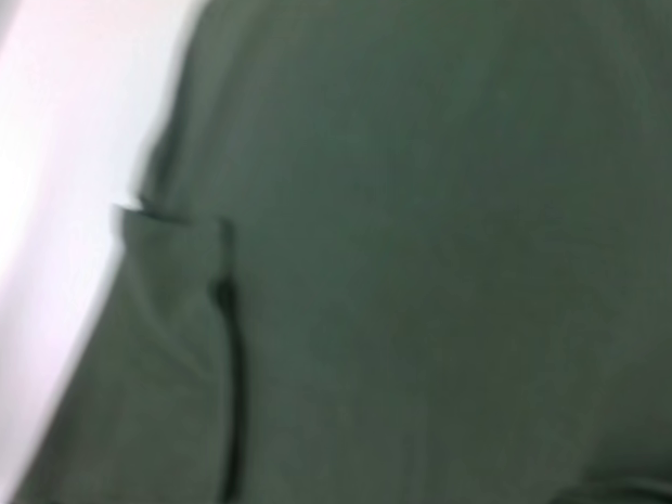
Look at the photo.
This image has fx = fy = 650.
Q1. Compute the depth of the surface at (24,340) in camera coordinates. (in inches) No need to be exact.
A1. Approx. 21 in.

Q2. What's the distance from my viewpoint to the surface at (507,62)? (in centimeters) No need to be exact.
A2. Approx. 36 cm.

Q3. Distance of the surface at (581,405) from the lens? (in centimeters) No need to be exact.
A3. Approx. 28 cm.

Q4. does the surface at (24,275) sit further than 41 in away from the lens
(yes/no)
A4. No.

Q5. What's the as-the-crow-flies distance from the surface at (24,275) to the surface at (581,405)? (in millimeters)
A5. Approx. 471 mm.

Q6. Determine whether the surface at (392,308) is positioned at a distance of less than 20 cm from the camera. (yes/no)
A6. No.

